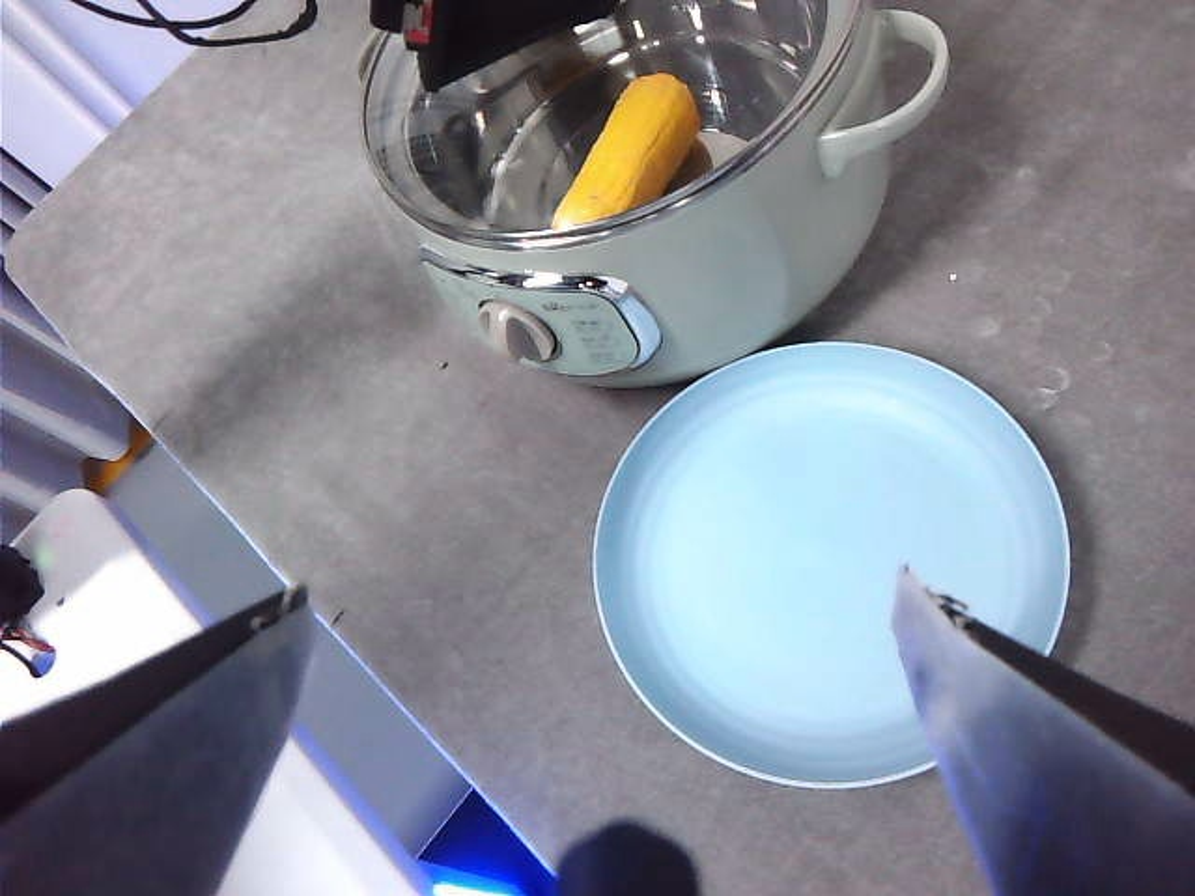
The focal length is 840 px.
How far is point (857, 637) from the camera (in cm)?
36.1
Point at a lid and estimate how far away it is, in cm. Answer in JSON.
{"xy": [478, 157], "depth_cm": 46.7}
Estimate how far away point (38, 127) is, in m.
1.284
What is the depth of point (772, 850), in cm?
6.6
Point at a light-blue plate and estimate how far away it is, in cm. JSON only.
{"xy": [770, 503], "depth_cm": 40.2}
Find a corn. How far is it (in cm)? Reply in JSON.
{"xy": [648, 131], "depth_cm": 41.3}
